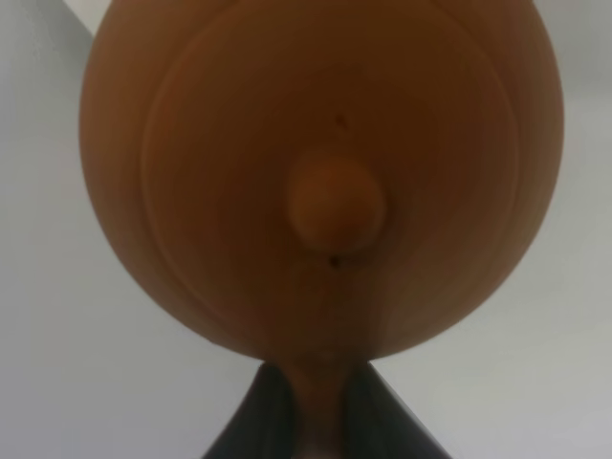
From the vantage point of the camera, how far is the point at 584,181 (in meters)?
0.21

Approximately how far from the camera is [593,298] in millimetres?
250

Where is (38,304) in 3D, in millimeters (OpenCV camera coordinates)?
(-140, 37, 301)

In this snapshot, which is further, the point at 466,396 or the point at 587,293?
the point at 466,396

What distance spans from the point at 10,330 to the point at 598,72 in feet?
0.94

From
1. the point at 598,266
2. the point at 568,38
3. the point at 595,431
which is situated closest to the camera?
the point at 568,38

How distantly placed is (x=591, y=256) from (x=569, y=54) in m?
0.09

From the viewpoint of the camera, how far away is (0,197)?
276mm

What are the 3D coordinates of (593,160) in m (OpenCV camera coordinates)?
(0.096, -0.025, 0.199)

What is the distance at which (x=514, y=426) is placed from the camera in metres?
0.36

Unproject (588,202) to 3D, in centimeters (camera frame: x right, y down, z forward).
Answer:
(10.1, -1.1, 21.3)

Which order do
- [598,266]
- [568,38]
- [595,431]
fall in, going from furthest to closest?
[595,431] > [598,266] > [568,38]

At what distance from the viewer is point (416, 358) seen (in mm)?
351

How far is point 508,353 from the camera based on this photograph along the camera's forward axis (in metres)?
0.30

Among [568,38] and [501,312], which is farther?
[501,312]

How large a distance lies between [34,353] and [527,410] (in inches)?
10.84

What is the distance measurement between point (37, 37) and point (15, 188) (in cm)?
7.1

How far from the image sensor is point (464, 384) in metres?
0.35

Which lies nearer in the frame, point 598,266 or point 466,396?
point 598,266

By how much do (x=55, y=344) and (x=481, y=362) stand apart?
231 millimetres

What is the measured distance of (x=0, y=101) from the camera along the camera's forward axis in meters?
0.26

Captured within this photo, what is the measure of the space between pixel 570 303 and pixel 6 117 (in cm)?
26.7

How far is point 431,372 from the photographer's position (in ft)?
1.16
